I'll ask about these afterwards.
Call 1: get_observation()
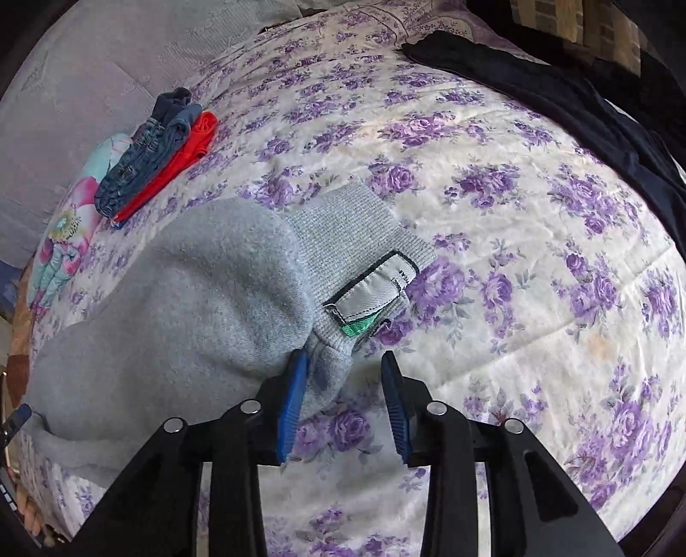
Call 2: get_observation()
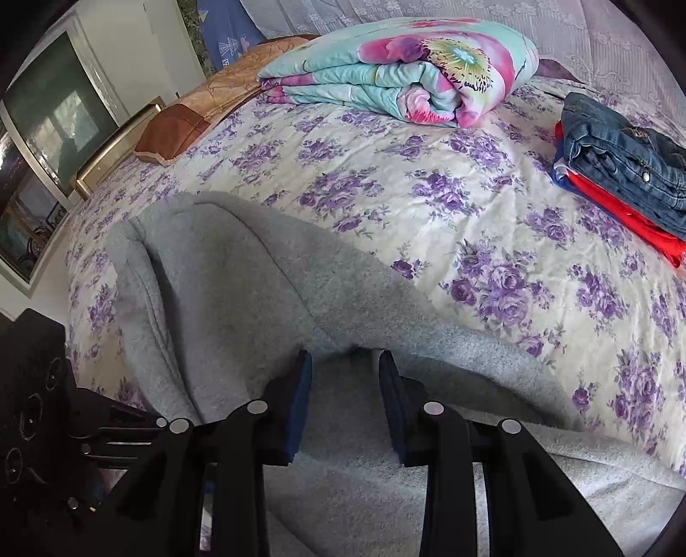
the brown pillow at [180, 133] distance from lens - 0.39 m
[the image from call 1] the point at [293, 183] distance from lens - 0.21 m
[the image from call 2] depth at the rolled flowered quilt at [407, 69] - 0.22 m
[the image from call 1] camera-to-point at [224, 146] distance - 0.30 m
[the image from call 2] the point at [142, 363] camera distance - 0.13 m
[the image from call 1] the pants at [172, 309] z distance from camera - 0.12 m
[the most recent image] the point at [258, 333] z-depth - 0.14 m
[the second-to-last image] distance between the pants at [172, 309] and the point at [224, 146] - 0.29 m
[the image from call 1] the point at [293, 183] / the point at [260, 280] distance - 0.13 m
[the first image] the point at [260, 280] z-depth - 0.12 m
